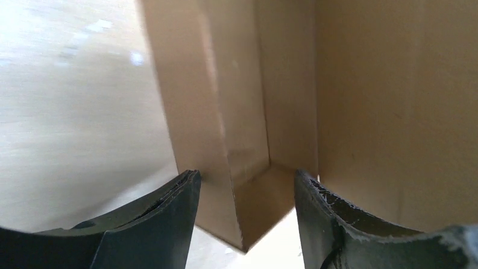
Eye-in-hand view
What's the camera depth reading for the plain brown cardboard paper box at (x=339, y=81)?
(A) 9.9 cm
(B) 17.1 cm
(C) 3.3 cm
(D) 5.7 cm
B
How far to the left or right of where the gripper is pointing is the plain brown cardboard paper box at (x=339, y=81)?
(A) right by 6.1 cm
(B) left by 6.1 cm
A
